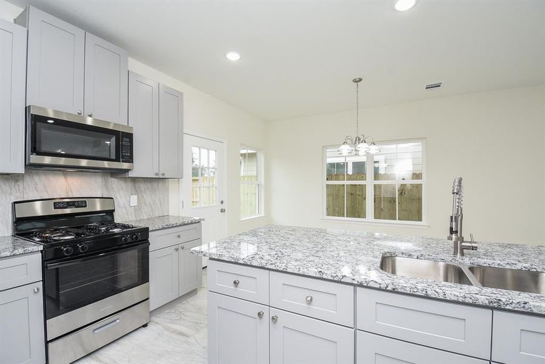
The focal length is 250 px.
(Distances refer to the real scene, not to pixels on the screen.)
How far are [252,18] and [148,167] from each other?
5.93 ft

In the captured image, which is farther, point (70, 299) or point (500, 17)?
point (500, 17)

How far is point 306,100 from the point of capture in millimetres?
4238

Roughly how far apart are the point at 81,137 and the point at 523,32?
162 inches

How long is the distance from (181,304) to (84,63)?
2.54 meters

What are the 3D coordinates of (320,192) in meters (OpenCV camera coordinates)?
(0.99, 0.21, 5.09)

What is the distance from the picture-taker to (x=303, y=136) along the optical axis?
530 centimetres

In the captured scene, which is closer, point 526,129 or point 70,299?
point 70,299

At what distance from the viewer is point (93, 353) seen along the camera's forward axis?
1939 mm

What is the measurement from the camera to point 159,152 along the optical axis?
283cm

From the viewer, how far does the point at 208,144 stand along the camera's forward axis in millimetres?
3943

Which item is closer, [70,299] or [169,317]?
[70,299]

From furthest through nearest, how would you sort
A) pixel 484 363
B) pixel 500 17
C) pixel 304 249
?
pixel 500 17 → pixel 304 249 → pixel 484 363

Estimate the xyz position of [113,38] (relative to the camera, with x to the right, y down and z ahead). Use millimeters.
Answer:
(-1551, -1403, 2428)

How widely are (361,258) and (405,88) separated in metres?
3.31

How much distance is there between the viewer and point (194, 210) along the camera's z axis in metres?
3.63

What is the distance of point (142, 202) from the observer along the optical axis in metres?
2.92

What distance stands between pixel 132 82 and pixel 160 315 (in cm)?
240

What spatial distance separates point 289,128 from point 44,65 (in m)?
4.14

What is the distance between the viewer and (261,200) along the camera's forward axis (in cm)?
557

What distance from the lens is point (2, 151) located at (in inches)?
66.6

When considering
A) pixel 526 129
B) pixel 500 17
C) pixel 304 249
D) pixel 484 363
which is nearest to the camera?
pixel 484 363

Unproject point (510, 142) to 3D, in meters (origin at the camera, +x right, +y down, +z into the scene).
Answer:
(3.56, -0.59, 3.72)
